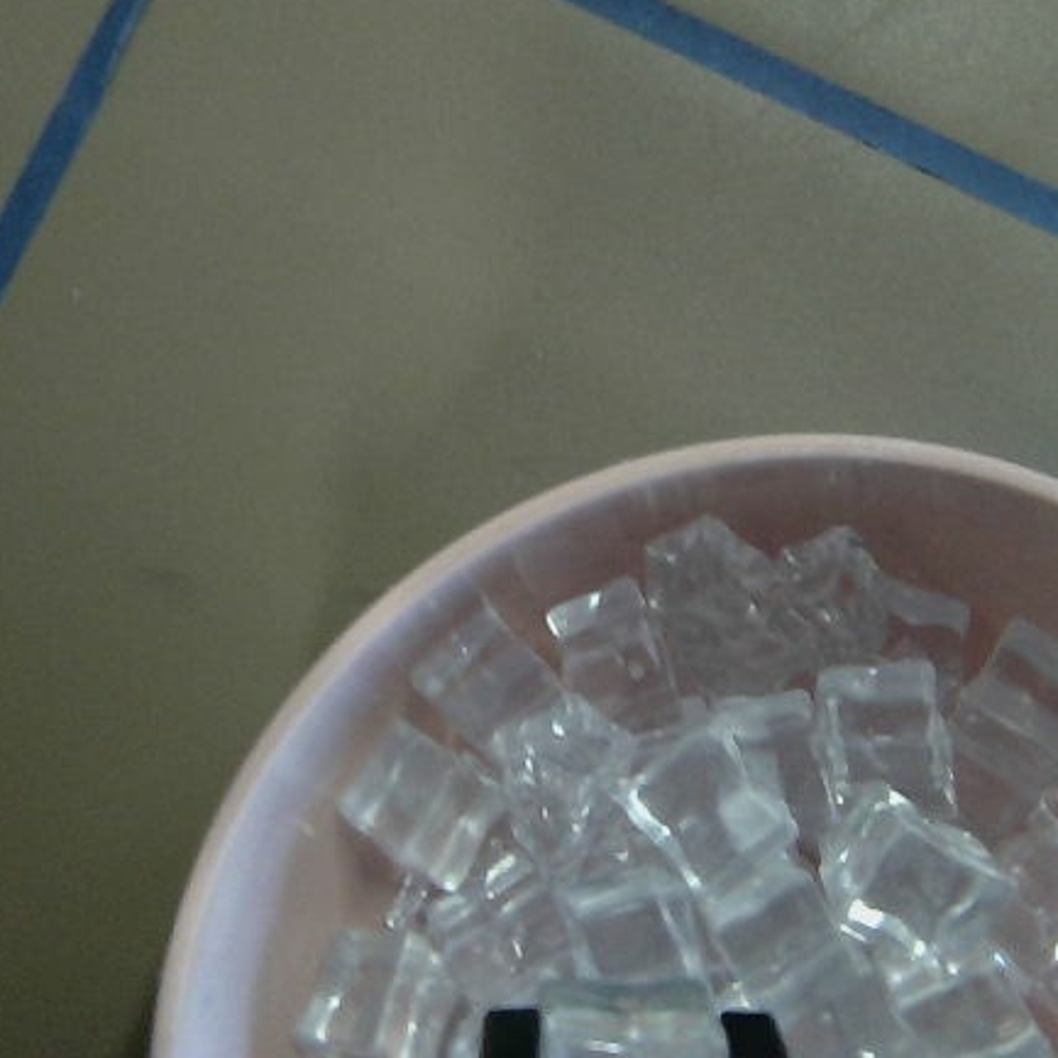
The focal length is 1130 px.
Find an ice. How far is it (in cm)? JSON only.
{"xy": [428, 812], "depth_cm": 22.1}
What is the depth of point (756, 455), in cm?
17.3
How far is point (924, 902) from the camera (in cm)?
20.6
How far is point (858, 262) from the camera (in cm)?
27.5
